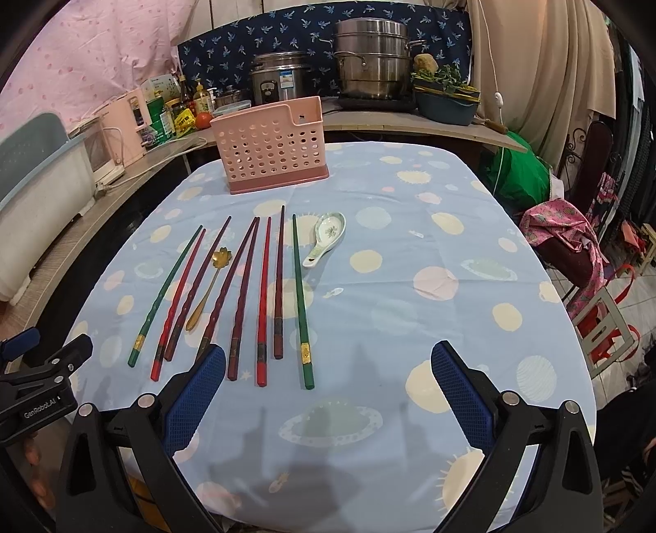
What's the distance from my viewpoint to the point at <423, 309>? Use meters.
Roughly 0.227 meters from the viewpoint.
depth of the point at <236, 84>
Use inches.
The depth is 38.1 inches.
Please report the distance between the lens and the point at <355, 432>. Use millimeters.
The point at <355, 432> sits about 159 millimeters away.
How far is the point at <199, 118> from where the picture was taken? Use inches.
Estimated at 30.6 inches.
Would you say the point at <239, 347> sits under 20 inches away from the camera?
Yes.
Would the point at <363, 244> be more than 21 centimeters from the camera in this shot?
Yes.
